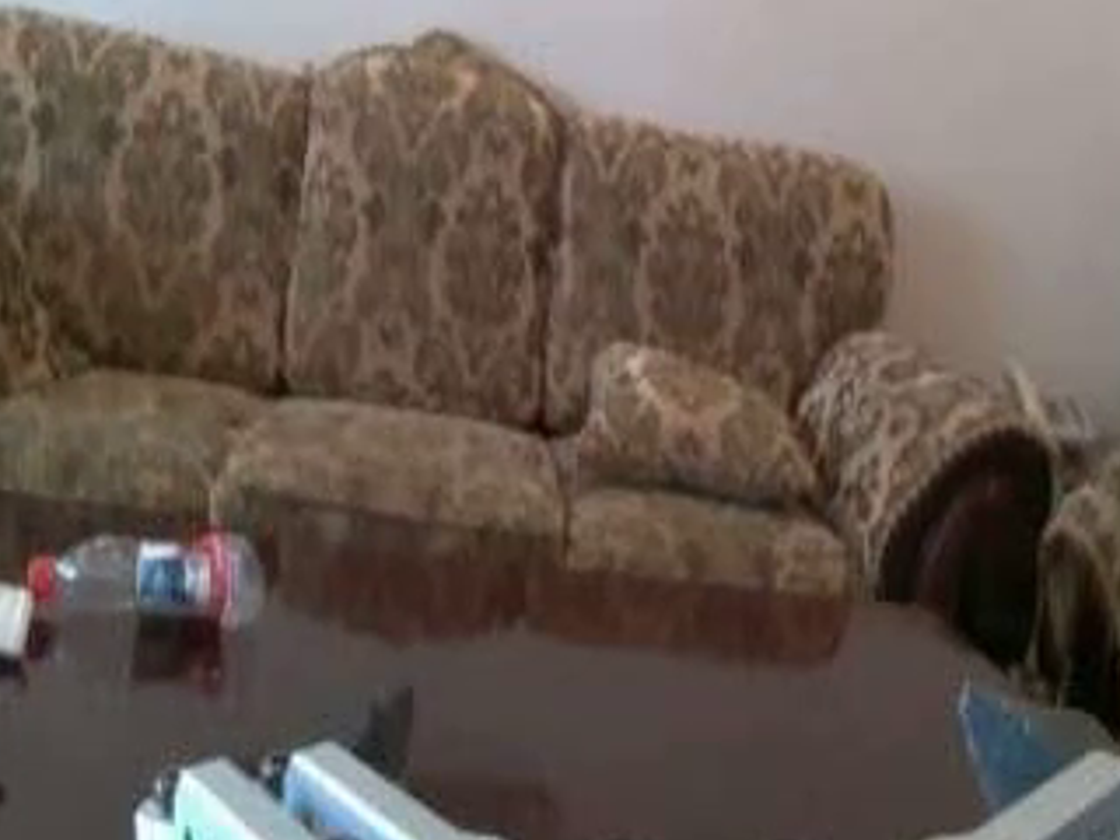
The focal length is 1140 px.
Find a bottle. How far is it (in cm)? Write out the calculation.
Location: (106, 575)
Edge pixels: (29, 581), (264, 581)
Apparent size = 264 - 29 = 235 px
Physical size ≈ 23.2 cm
Depth = focal length · physical size / apparent size = 1140 · 23.2 / 235 = 112.5 cm
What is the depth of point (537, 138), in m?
2.585
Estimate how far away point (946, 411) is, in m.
2.056
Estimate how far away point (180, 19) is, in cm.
270.6
